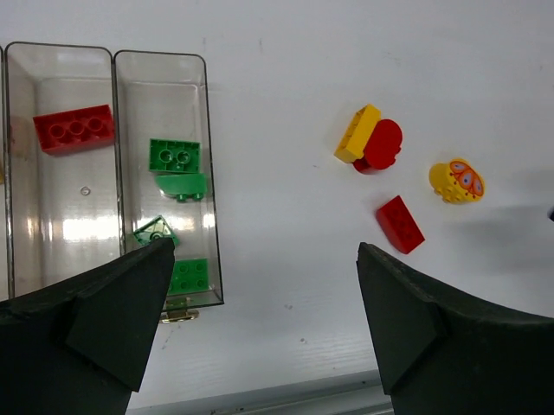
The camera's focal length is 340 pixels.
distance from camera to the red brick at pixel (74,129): 12.2 inches
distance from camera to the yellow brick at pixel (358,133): 14.9 inches
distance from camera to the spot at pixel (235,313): 14.0 inches
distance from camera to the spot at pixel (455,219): 17.4 inches
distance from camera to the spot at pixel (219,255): 13.8 inches
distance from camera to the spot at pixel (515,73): 19.5 inches
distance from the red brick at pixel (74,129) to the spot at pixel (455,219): 17.7 inches
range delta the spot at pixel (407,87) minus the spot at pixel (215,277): 3.5 inches
